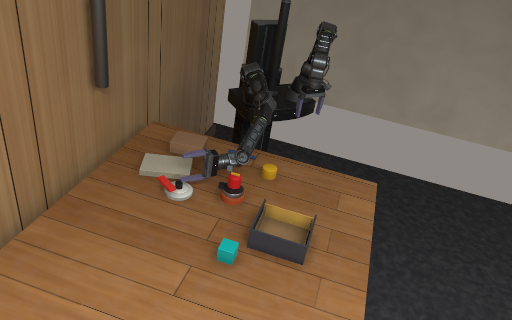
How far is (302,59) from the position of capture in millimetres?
4452

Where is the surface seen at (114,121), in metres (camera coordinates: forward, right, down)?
(2.107, -0.697, -0.190)

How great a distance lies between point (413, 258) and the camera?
9.111ft

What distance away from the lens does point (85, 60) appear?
68.99 inches

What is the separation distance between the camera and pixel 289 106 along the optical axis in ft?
7.946

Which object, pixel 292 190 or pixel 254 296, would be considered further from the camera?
pixel 292 190

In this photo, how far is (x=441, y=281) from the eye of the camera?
8.656 feet

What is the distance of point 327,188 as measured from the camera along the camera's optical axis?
2.017m

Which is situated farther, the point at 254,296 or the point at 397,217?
the point at 397,217

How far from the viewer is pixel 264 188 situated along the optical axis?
194.5 centimetres

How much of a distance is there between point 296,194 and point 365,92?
110.14 inches

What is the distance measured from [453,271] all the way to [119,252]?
2161mm

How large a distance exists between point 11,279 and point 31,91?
0.637 metres

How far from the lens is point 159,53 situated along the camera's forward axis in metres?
2.372

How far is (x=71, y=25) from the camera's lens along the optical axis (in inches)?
63.46

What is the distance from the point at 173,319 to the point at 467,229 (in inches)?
100.33

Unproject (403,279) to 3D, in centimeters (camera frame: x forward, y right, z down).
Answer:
(260.6, 89.8, 72.8)

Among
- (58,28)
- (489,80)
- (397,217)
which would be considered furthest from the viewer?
(489,80)

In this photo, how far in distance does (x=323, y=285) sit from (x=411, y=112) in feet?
10.890

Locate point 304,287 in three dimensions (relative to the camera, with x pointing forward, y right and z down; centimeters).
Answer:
(149.1, 16.9, 44.4)

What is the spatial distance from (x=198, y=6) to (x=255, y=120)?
115.7 cm

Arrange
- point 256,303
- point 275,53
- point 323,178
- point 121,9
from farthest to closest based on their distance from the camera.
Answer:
point 275,53 → point 323,178 → point 121,9 → point 256,303

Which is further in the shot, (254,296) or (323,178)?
(323,178)
